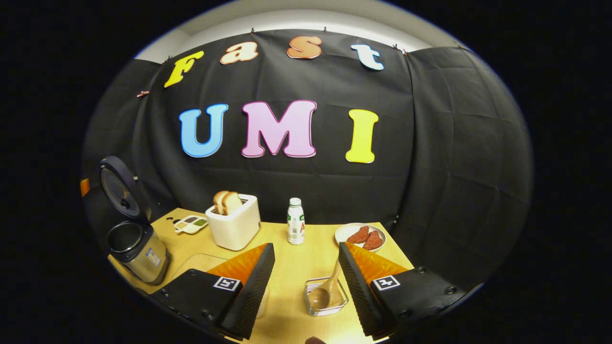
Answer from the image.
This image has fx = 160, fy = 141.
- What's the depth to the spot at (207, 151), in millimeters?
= 675
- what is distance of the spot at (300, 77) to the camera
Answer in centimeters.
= 65.1
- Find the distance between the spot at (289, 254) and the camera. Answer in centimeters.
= 47.8
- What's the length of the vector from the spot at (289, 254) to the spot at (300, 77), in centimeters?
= 92.2
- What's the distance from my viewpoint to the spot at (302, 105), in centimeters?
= 68.5
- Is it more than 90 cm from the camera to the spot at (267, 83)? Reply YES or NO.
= NO.
